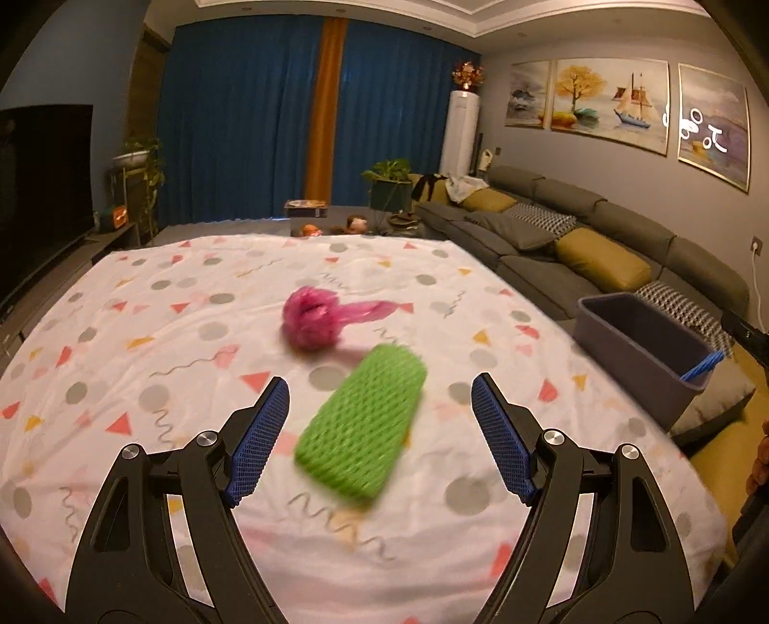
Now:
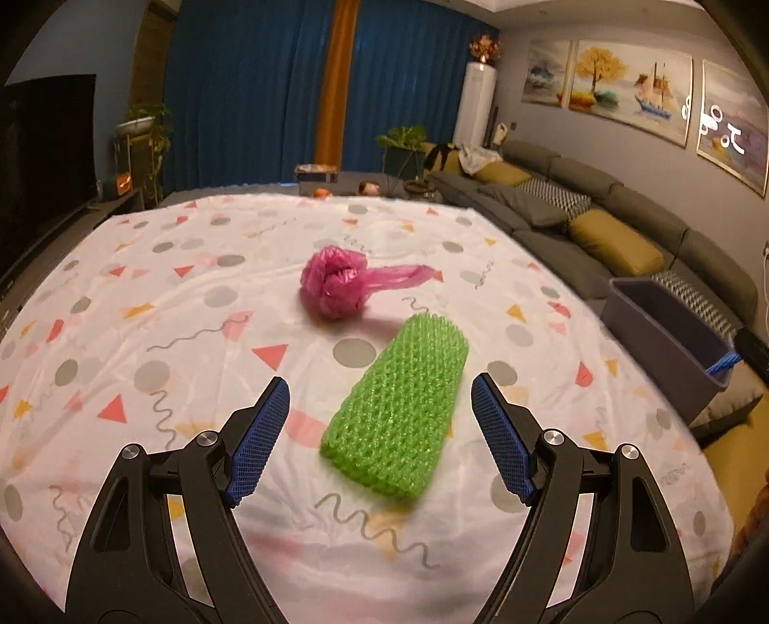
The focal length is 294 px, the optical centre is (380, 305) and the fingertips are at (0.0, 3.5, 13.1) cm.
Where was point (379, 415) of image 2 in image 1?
[340, 428]
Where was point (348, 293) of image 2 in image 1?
[321, 327]
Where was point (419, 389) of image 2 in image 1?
[375, 406]
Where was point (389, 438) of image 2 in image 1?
[347, 446]
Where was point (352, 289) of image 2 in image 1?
[324, 324]
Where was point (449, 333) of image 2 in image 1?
[407, 360]
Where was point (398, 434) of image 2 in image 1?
[355, 442]
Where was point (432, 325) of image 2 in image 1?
[392, 353]
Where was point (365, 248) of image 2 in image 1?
[343, 285]
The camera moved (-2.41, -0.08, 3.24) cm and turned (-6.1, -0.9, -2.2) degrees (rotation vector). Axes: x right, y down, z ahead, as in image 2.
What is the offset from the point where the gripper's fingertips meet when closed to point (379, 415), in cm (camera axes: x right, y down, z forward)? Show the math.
Same point in image 1: (340, 428)
Lens distortion: too large to triangulate
Estimated depth ≈ 14.6 cm
Right of the camera ≈ -0.1 cm
Down from the camera ≈ 5.8 cm
Offset = (right, down, depth) − fingertips = (-0.1, 5.8, 14.6) − (0.0, 3.5, 13.1) = (-0.1, 2.3, 1.5) cm
Would closing now pinch that exact spot? no
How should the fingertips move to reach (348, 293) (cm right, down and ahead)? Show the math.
Same point in image 1: (321, 327)
Lens distortion: too large to triangulate
Estimated depth ≈ 22.2 cm
Right of the camera = (x − centre x) × depth ÷ focal length = (348 − 380) × 22.2 ÷ 294 = -2.4 cm
Down from the camera = (y − centre y) × depth ÷ focal length = (293 − 305) × 22.2 ÷ 294 = -0.9 cm
Offset = (right, down, depth) − fingertips = (-2.4, -0.9, 22.2) − (0.0, 3.5, 13.1) = (-2.4, -4.4, 9.1) cm
Would closing now pinch that exact spot? no
